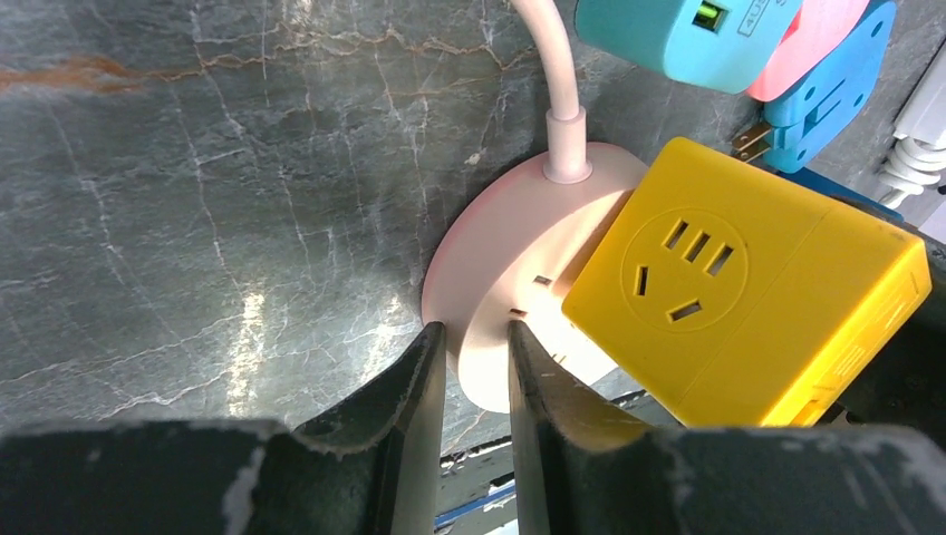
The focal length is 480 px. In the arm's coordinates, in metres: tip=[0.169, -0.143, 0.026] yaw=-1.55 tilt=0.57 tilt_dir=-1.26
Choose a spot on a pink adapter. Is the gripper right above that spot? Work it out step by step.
Pink adapter: at (812, 27)
Going straight down, the gripper lands at: (474, 329)
Gap right in the image ≈ 0.137 m
Gap up in the image ≈ 0.067 m
Image right, in the arm's axes = (cos(yaw), sin(yaw)) = (cos(-1.55), sin(-1.55)) = (0.021, -1.000)
Image up, in the arm's axes = (-sin(yaw), cos(yaw)) = (1.000, 0.021)
Move = gap right × image right + gap up × image up = 0.137 × (0.021, -1.000) + 0.067 × (1.000, 0.021) = (0.070, -0.136) m
New position = tip + move = (0.169, -0.143) + (0.070, -0.136) = (0.239, -0.279) m
Length of the move = √(0.070² + (-0.136)²) = 0.153 m
Lined up (within 0.02 m)? 0.153 ≥ 0.02, so no
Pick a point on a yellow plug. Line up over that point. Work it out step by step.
Yellow plug: at (750, 287)
Going straight down, the gripper lands at: (474, 329)
Gap right in the image ≈ 0.040 m
Gap up in the image ≈ 0.040 m
Image right, in the arm's axes = (cos(yaw), sin(yaw)) = (cos(-1.55), sin(-1.55)) = (0.021, -1.000)
Image up, in the arm's axes = (-sin(yaw), cos(yaw)) = (1.000, 0.021)
Move = gap right × image right + gap up × image up = 0.040 × (0.021, -1.000) + 0.040 × (1.000, 0.021) = (0.041, -0.039) m
New position = tip + move = (0.169, -0.143) + (0.041, -0.039) = (0.210, -0.182) m
Length of the move = √(0.041² + (-0.039)²) = 0.057 m
Lined up already (within 0.02 m)? 0.057 ≥ 0.02, so no
